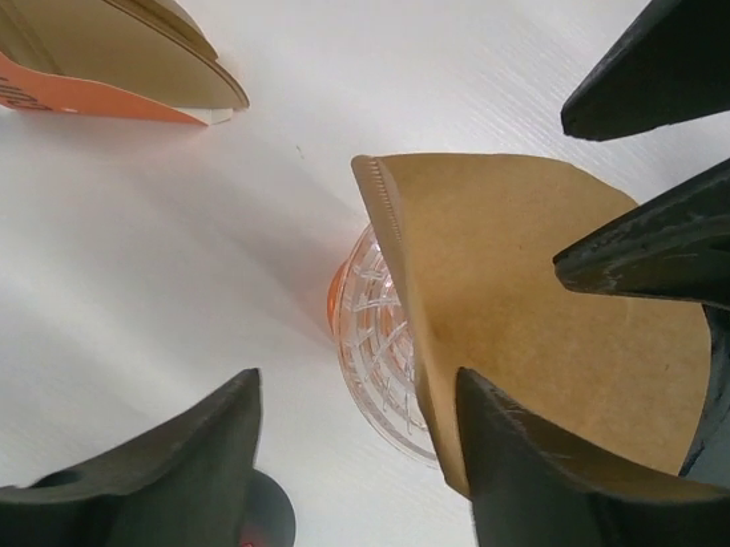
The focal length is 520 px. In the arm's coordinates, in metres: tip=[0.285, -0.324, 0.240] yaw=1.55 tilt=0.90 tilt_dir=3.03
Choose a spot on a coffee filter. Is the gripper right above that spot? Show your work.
Coffee filter: at (532, 313)
Where the gripper would land: (325, 345)
Offset right in the image ≈ 0.058 m
Offset up in the image ≈ 0.018 m
Image right, in the arm's axes = (cos(yaw), sin(yaw)) = (cos(1.55), sin(1.55)) = (0.021, 1.000)
Image up, in the arm's axes = (-sin(yaw), cos(yaw)) = (-1.000, 0.021)
Move = offset right × image right + offset up × image up = 0.058 × (0.021, 1.000) + 0.018 × (-1.000, 0.021) = (-0.017, 0.058) m
New position = tip + move = (0.285, -0.324) + (-0.017, 0.058) = (0.268, -0.266) m
Distance to move = √((-0.017)² + 0.058²) = 0.060 m
Lined up (within 0.02 m)? 0.060 ≥ 0.02, so no
